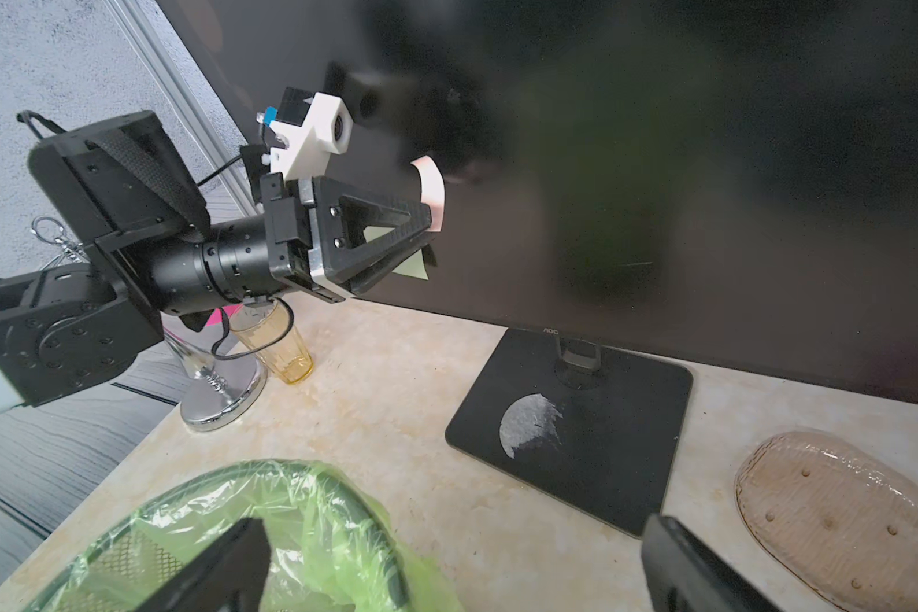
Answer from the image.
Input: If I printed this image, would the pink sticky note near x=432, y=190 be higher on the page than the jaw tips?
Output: Yes.
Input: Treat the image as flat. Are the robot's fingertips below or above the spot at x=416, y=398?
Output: The robot's fingertips appear below the spot at x=416, y=398 in the image.
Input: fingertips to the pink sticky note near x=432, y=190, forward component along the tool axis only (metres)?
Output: Looks like 0.244 m.
